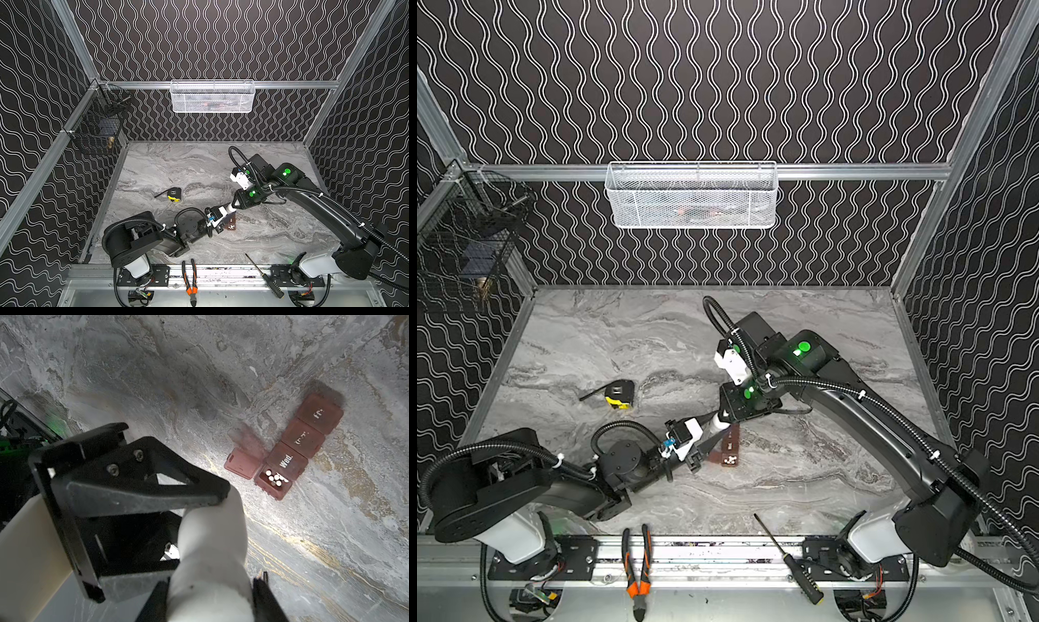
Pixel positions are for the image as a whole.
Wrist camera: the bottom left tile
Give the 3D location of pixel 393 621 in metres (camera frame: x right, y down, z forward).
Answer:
(0.215, 0.161, 0.271)

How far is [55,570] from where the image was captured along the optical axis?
0.467 ft

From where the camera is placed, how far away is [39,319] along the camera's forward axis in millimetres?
399

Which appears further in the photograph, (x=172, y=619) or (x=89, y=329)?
(x=89, y=329)

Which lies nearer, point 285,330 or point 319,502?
point 285,330

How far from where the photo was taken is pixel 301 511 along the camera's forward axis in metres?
0.289

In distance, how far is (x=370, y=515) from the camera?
26.0 cm

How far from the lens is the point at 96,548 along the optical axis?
144mm

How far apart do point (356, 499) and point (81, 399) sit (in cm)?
41.8

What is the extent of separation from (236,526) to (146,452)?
7.6cm

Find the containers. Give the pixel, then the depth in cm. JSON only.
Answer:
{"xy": [307, 436], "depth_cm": 24.9}

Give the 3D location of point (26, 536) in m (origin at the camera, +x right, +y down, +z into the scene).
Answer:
(-0.090, 0.032, 0.126)

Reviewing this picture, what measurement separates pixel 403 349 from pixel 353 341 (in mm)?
44

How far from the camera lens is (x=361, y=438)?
0.249 m

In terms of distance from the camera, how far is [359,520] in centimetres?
26.5

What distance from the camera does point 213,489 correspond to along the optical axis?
0.116 meters

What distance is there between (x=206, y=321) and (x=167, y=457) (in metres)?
0.219

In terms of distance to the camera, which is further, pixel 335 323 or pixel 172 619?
pixel 335 323
